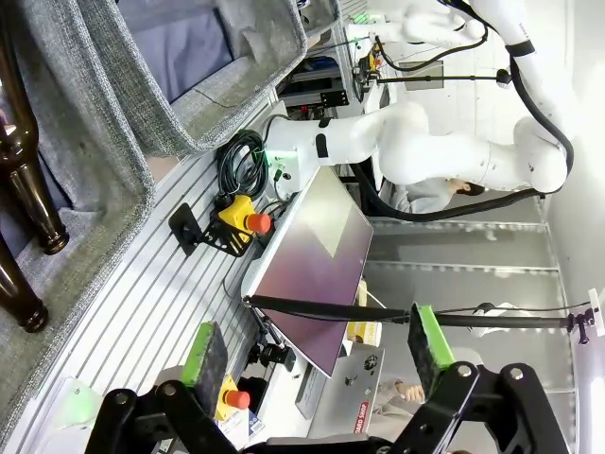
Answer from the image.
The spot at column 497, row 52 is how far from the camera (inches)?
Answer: The camera is 92.8 inches from the spot at column 497, row 52.
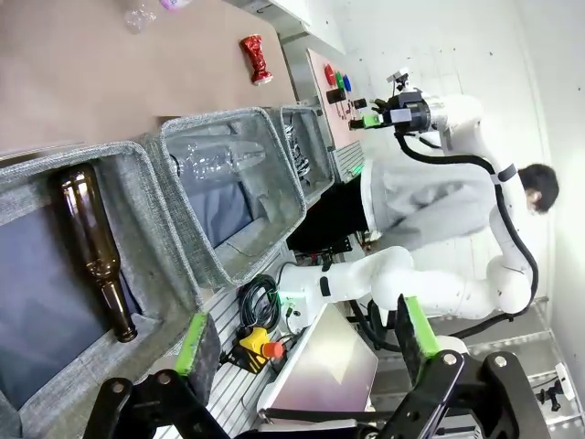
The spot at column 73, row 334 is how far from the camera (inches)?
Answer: The camera is 11.1 inches from the spot at column 73, row 334.
